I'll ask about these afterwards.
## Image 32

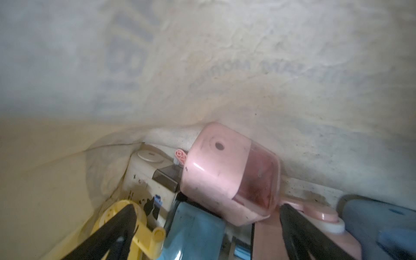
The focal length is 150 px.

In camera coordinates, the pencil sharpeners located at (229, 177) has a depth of 4.3 inches.
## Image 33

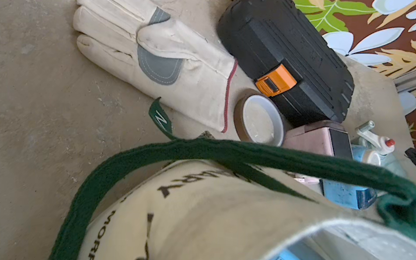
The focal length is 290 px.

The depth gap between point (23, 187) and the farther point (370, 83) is 21.1 inches.
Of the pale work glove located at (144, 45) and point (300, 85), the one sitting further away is point (300, 85).
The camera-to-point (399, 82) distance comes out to 35.1 inches.
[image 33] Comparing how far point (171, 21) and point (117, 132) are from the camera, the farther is point (171, 21).
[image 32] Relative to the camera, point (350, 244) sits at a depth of 4.3 inches.
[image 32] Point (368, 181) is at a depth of 4.3 inches.
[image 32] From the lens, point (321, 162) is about 4.5 inches away.
